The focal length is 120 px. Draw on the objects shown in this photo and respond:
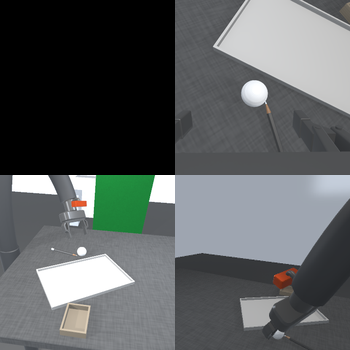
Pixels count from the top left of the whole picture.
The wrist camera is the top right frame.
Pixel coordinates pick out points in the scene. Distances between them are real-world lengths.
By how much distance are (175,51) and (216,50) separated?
68 millimetres

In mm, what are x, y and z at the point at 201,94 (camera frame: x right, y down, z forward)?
(-98, 10, 188)

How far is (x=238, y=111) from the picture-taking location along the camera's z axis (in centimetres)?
19.4

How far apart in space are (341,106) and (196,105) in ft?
0.845

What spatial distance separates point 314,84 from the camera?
9.40 inches

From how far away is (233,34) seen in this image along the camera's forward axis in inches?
9.04

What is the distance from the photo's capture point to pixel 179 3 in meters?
0.226

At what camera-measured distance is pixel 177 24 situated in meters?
0.213

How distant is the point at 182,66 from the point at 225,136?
0.134 meters

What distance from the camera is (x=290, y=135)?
20.3 cm

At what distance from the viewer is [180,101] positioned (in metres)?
0.178

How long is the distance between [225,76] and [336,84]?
0.215m

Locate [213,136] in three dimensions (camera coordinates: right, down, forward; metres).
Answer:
(-0.073, 0.073, 0.175)

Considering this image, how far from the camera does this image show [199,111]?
180 mm

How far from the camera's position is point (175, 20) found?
214 millimetres

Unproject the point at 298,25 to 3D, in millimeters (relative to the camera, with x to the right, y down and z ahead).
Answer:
(79, -136, 274)

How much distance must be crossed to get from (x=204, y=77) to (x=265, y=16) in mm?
180

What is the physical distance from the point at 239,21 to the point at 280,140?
23.6cm
